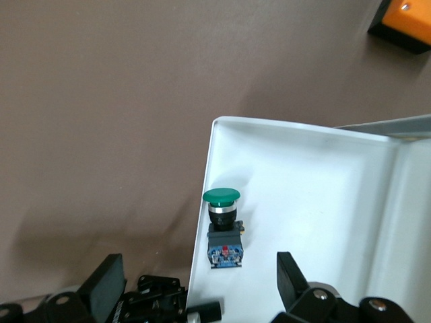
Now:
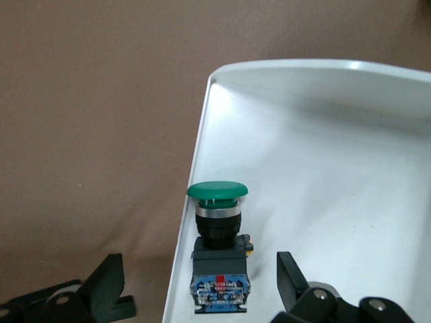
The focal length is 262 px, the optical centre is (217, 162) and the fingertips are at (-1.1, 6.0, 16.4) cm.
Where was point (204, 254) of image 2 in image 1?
[215, 234]
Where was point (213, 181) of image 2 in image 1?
[218, 188]
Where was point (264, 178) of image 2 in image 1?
[251, 184]
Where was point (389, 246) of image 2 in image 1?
[334, 223]
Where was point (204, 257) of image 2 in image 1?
[215, 236]
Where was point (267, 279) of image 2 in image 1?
[254, 247]
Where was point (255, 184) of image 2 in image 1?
[246, 185]
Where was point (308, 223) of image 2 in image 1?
[280, 212]
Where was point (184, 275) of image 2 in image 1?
[204, 244]
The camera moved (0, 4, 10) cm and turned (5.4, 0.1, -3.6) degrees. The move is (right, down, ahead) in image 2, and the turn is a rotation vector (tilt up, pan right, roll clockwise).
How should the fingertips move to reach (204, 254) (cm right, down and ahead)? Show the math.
Match in image 1: (215, 234)
Lens distortion: small
Without the rotation = (215, 234) rotated by (-5.4, -0.1, 3.6) degrees = (209, 261)
Disparity in y = 261 - 254 = 7 px, too small to triangulate
Estimated depth ≈ 16.8 cm
Right of the camera = (x - centre x) × depth / focal length = (204 - 217) × 16.8 / 262 = -0.8 cm
Down from the camera = (y - centre y) × depth / focal length = (254 - 162) × 16.8 / 262 = 5.9 cm
From the fingertips = (right, down, depth) - fingertips = (-0.8, 5.9, 16.8) - (-1.1, 6.0, 16.4) = (0.3, -0.1, 0.4) cm
Between the fingers? yes
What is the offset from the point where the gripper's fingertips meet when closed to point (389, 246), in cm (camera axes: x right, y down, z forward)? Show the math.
Match in image 1: (334, 223)
Lens distortion: small
Without the rotation = (334, 223) rotated by (-5.4, -0.1, 3.6) degrees = (332, 257)
Disparity in x = 332 - 389 = -57 px
Pixels from centre = 332 - 217 = 115 px
Depth = (focal length × move right - pixels from centre × move ahead) / disparity = (262 × 0 - 115 × 10) / (-57) = (0 - 1150) / (-57) = -1150 / (-57) = 20.2 cm
Right of the camera ≈ 13.5 cm
Down from the camera ≈ 6.6 cm
From the fingertips = (right, down, depth) - fingertips = (13.5, 6.6, 20.2) - (-1.1, 6.0, 16.4) = (14.6, 0.6, 3.8) cm
Between the fingers? no
